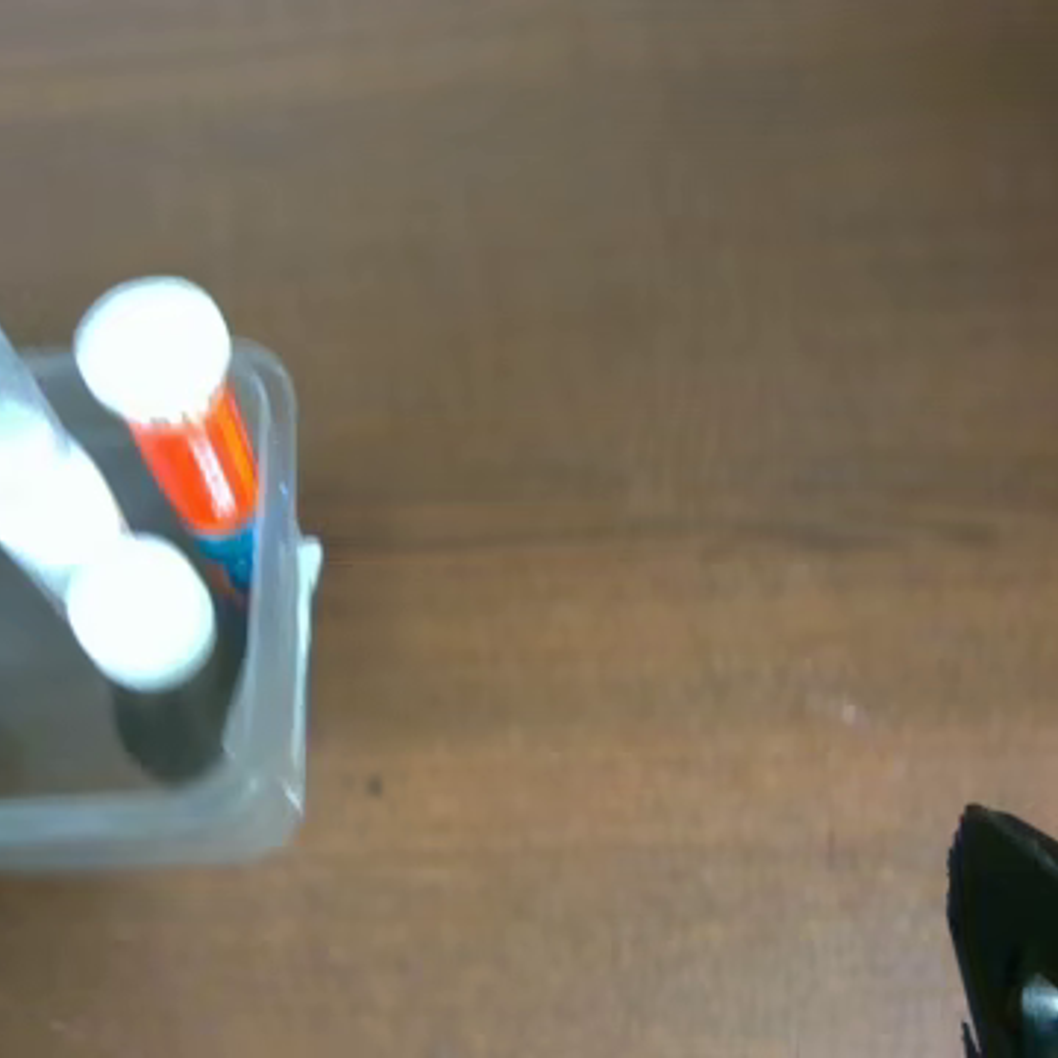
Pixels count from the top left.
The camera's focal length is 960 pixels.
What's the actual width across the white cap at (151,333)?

3.3 centimeters

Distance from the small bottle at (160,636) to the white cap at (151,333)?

6.9 centimeters

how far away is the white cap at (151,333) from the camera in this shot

22.0 centimeters

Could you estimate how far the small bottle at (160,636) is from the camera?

21.1 centimeters

